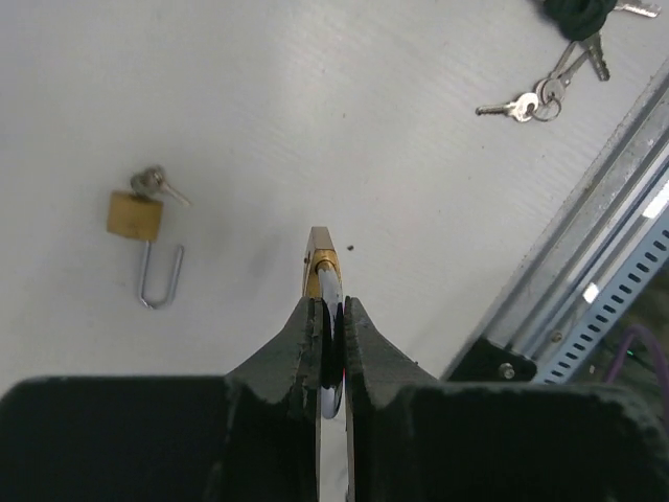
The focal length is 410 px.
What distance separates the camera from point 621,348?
1.296 feet

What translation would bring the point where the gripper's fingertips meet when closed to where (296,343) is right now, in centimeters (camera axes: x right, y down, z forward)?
(-0.9, 0.3, -5.4)

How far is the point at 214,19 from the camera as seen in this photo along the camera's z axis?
0.23 metres

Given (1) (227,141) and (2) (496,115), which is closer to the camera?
(1) (227,141)

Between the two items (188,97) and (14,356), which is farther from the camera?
(14,356)

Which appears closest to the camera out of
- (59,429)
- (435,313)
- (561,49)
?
(59,429)

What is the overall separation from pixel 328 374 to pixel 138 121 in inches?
8.27

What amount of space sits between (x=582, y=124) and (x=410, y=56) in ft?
0.46

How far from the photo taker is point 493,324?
0.35m

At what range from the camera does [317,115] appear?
0.863ft

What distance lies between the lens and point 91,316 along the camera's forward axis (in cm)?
28.7

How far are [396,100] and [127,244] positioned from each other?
0.20 m

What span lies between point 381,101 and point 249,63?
0.09m

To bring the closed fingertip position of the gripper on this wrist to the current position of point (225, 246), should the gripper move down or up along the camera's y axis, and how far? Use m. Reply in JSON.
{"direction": "up", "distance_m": 0.024}

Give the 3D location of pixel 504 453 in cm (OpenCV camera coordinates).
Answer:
(1.2, 1.4, 2.9)

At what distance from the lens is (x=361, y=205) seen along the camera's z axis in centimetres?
29.0

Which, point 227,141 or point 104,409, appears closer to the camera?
point 104,409

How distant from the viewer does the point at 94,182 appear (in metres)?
0.26

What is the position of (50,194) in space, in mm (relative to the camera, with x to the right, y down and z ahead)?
(-178, -38, 254)

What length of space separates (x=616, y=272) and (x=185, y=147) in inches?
14.21

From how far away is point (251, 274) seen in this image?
0.29 metres

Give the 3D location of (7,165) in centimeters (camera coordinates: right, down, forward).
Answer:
(-19.7, -5.4, 24.4)

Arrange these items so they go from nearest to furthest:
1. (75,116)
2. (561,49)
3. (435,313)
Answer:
(75,116), (561,49), (435,313)

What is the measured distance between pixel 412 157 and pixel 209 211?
0.469 feet

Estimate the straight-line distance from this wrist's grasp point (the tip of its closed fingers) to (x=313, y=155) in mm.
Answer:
149

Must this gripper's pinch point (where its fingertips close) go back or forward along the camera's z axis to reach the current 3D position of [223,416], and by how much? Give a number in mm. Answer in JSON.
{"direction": "back", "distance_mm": 111}

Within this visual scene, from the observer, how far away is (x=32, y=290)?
274mm
